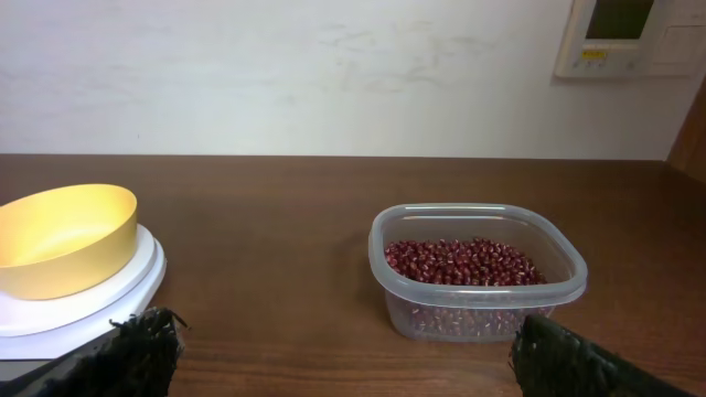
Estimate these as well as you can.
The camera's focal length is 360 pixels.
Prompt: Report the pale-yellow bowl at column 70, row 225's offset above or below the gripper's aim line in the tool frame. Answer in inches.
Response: down: 3.7 in

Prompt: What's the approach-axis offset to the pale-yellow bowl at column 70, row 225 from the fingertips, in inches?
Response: 8.9 in

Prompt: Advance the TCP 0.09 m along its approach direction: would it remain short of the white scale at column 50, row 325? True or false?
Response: true

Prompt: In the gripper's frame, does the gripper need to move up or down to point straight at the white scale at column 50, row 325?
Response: down

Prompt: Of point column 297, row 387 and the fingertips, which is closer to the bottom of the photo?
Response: point column 297, row 387

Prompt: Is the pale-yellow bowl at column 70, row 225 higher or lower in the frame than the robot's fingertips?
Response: higher

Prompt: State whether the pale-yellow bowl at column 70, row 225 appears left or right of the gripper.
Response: left

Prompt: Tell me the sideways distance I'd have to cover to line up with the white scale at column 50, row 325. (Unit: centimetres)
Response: left: 22.5 cm

